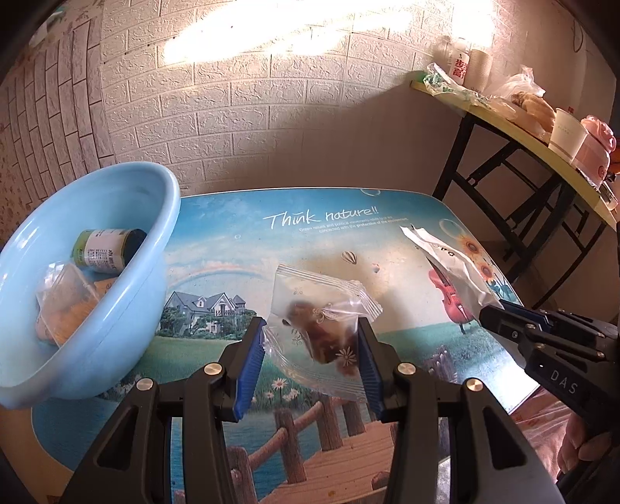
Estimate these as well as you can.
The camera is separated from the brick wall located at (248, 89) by 483mm.
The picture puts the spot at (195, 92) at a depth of 450mm.
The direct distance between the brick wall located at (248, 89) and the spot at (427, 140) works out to 581mm.
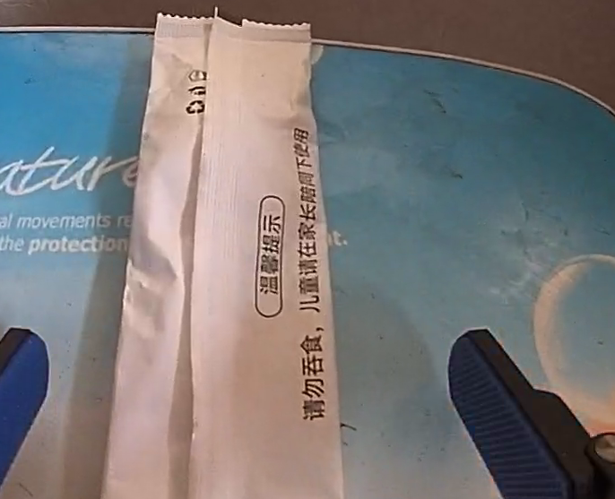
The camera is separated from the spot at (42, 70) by 175mm.
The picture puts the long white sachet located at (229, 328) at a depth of 124mm.
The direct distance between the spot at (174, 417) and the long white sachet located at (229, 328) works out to 24mm.
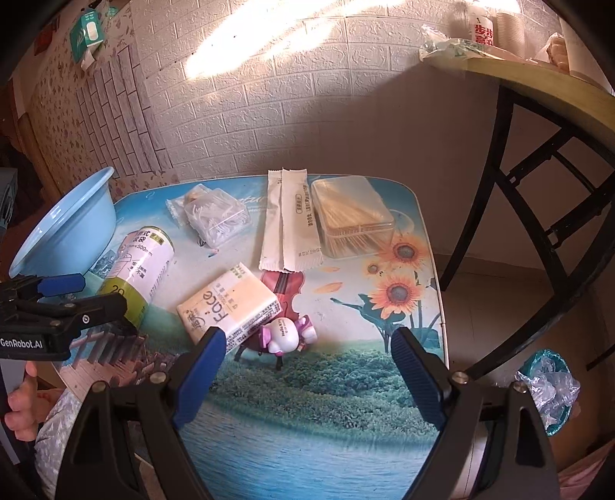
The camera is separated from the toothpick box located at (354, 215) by 188mm.
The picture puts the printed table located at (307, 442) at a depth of 103mm.
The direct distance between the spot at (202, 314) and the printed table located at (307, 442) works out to 104mm.
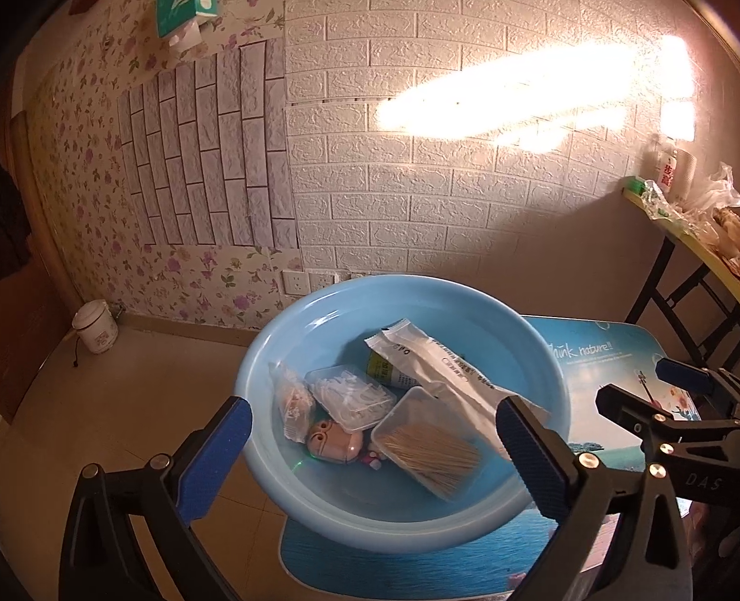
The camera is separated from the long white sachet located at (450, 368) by 242mm.
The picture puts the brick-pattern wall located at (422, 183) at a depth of 655mm.
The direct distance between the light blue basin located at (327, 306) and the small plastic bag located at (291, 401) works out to 101mm.
